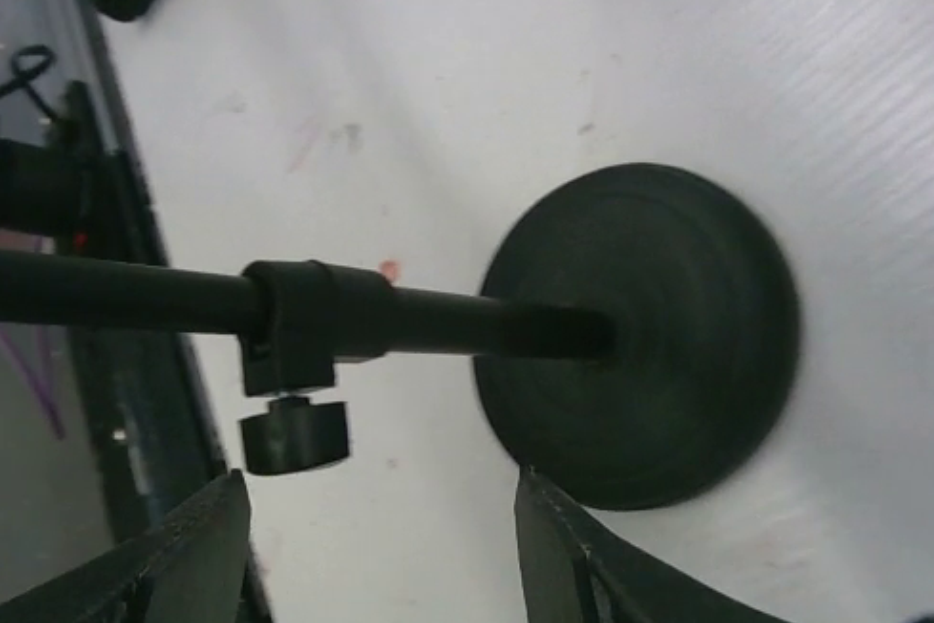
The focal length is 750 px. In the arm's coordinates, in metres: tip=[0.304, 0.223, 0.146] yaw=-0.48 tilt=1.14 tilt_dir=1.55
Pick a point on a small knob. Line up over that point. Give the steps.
Small knob: pixel (297, 436)
Going straight down, the gripper lands at: (661, 475)
Error right in the picture ~ -0.015 m
Error up in the picture ~ 0.011 m
Picture right, in the arm's axes = (cos(yaw), sin(yaw)) = (cos(-0.48), sin(-0.48)) = (0.887, -0.462)
Picture up, in the arm's axes = (-sin(yaw), cos(yaw)) = (0.462, 0.887)
Move = error right * picture right + error up * picture up = -0.015 * (0.887, -0.462) + 0.011 * (0.462, 0.887) = (-0.008, 0.017) m
Goal = tip + move = (0.304, 0.223) + (-0.008, 0.017) = (0.296, 0.240) m
Length of the move = sqrt((-0.008)**2 + 0.017**2) = 0.019 m
Already lined up (within 0.02 m)? 0.019 < 0.02, so yes
